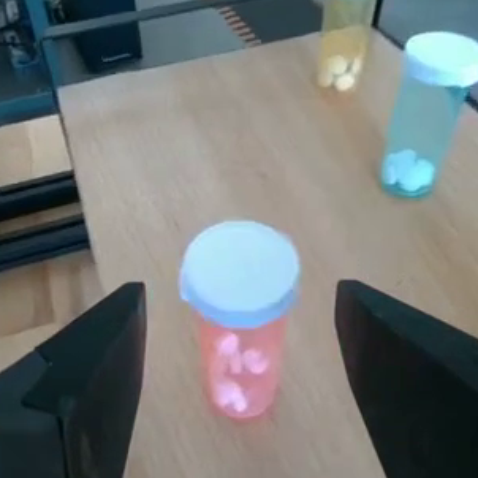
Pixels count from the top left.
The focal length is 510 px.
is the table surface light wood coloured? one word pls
Yes
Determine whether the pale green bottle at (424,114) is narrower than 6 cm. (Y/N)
Y
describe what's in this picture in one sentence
A black gripper is over a light wooden table, with a reddish pill bottle with a white lid between its fingers and a teal and a yellowish bottle farther back.
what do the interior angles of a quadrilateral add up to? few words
360 degrees
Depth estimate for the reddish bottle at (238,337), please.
~12.4 cm
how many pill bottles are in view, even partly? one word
Three
